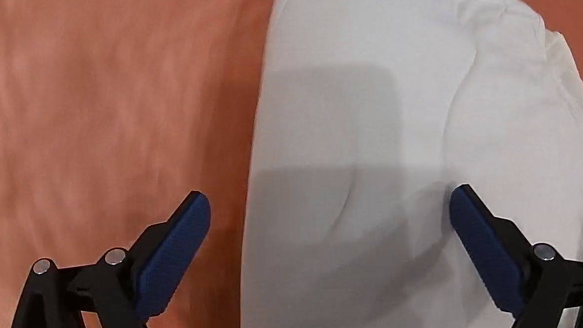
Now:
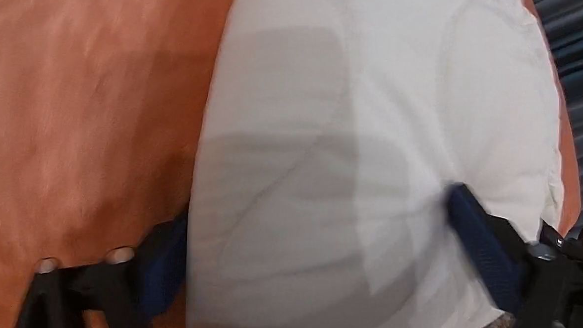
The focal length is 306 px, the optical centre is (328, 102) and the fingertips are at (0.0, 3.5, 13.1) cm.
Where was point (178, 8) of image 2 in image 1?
[215, 103]
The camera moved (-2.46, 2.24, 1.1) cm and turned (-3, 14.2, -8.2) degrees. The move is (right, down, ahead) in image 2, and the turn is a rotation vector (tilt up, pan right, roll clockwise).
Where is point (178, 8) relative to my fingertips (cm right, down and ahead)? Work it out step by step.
Same point in image 1: (215, 103)
Lens distortion: too large to triangulate
Depth by eye ≈ 11.6 cm
Right of the camera ≈ -6.5 cm
Down from the camera ≈ -4.0 cm
Offset = (right, down, depth) − fingertips = (-6.5, -4.0, 11.6) − (0.0, 3.5, 13.1) = (-6.5, -7.5, -1.5) cm
Between the fingers? no
